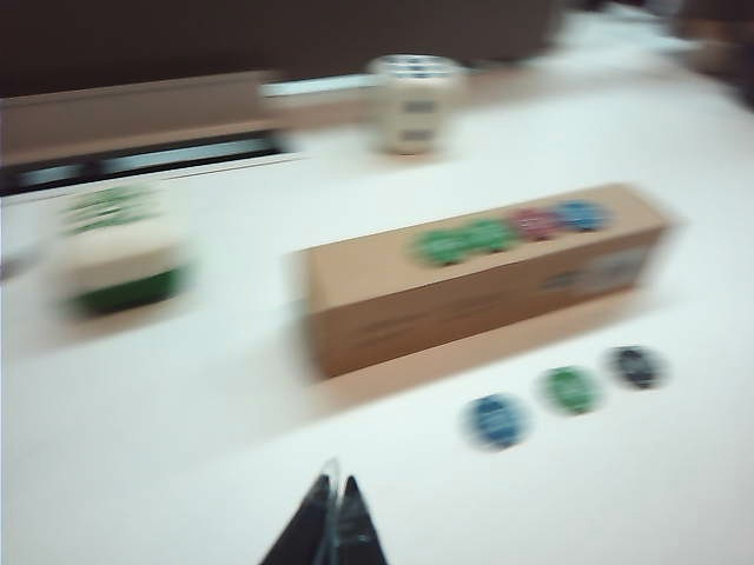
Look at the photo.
will need to grip the box at (383, 305), how wide is it
a: 0.275 m
b: 0.051 m
c: 0.156 m
d: 0.089 m
-> d
